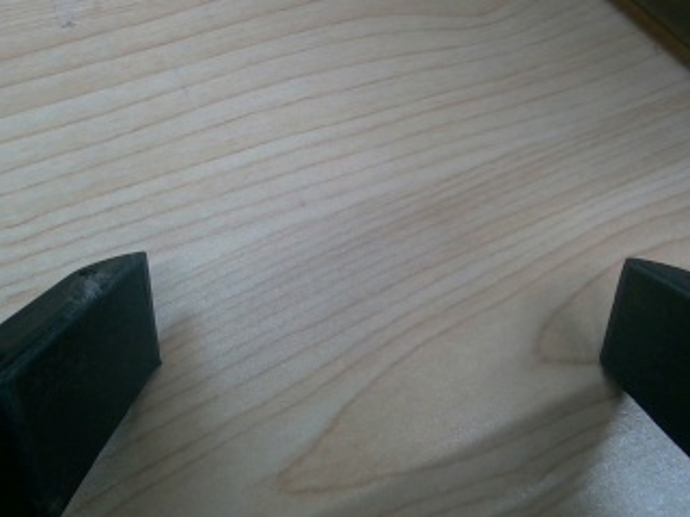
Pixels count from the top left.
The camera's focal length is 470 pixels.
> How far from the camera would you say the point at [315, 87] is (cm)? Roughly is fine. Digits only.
13
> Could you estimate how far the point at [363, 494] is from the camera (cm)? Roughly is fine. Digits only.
9
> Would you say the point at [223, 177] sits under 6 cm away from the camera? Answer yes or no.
no
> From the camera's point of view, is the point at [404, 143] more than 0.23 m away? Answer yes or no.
no
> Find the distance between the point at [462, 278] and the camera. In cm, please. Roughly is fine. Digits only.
11
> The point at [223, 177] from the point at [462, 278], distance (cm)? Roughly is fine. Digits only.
6
